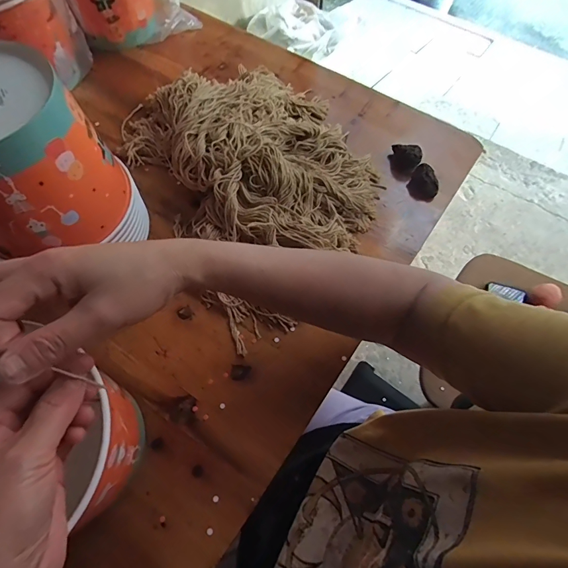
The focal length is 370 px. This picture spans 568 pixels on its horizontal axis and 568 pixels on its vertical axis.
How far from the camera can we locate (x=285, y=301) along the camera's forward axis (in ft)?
0.964

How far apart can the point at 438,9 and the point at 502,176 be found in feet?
5.177

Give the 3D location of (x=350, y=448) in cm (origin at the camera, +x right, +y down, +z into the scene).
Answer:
(6.3, 15.5, 35.2)

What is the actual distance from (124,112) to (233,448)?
1.592 ft

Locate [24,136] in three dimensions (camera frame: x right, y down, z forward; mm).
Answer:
(-195, -111, 281)

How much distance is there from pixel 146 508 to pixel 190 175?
34.7cm

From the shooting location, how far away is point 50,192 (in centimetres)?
31.6

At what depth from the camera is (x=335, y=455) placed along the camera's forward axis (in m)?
0.354

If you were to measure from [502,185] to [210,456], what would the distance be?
1.420 meters

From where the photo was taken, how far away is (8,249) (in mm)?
351

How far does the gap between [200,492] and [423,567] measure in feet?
0.668

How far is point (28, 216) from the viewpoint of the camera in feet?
1.052

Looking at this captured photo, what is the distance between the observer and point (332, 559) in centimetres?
30.4

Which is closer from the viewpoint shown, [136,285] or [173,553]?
[136,285]

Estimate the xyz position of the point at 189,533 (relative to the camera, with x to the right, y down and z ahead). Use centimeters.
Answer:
(-8.4, 22.1, 33.0)

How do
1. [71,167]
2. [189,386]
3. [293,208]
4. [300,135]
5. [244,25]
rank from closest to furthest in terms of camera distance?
[71,167] → [189,386] → [293,208] → [300,135] → [244,25]

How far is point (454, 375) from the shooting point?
0.290 m

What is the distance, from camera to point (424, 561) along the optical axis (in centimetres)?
22.1

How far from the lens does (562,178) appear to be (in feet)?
4.380

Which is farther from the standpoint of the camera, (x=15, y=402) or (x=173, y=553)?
(x=173, y=553)

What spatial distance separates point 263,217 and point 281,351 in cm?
15.1

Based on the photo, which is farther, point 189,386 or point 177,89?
point 177,89

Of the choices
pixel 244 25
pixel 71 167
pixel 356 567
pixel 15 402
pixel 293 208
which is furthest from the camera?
pixel 244 25
